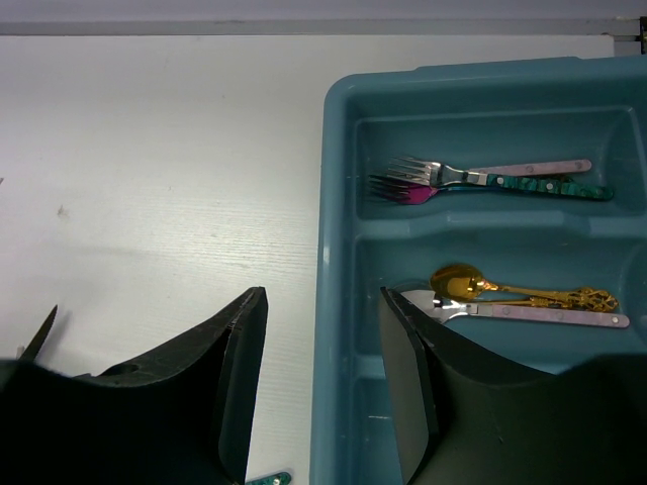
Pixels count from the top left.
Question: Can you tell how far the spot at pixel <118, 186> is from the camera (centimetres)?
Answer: 47.7 cm

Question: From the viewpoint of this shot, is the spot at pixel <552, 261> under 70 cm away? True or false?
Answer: true

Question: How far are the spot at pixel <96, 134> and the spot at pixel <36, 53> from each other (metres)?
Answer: 0.184 m

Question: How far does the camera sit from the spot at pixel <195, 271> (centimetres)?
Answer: 43.3 cm

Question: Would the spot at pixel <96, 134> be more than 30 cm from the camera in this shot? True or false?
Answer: true

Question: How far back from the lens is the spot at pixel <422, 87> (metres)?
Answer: 0.350 m

